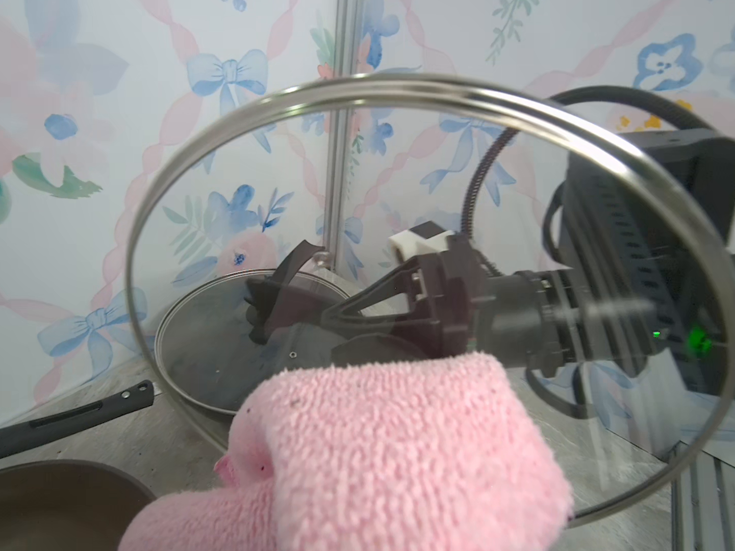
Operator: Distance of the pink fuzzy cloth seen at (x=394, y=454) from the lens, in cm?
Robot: About 5.8 cm.
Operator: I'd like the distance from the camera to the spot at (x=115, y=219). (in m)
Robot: About 0.473 m.
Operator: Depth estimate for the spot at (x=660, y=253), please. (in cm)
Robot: About 17.7 cm.
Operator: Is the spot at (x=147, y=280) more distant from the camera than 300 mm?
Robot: Yes.
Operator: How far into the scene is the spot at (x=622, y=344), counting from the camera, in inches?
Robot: About 7.6 in.
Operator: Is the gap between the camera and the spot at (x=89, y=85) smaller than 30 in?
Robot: Yes.
